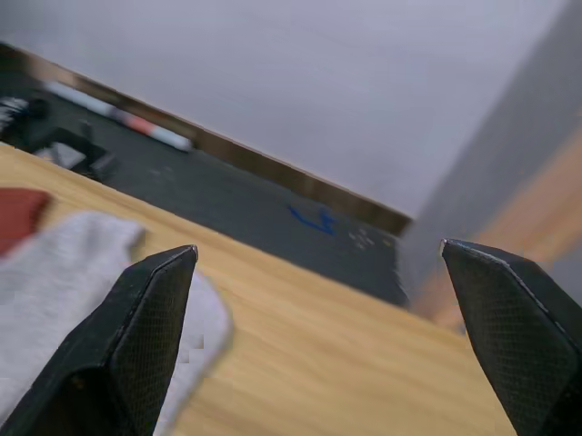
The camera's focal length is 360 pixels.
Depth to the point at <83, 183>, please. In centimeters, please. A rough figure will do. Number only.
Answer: 29
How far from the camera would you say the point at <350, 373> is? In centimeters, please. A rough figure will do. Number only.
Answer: 23
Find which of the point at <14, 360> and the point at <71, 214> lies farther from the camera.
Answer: point at <71, 214>
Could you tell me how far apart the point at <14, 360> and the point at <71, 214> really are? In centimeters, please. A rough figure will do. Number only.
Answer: 11
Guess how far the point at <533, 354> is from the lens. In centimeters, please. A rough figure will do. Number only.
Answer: 7
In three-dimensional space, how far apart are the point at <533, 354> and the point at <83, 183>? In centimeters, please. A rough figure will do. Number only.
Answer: 31
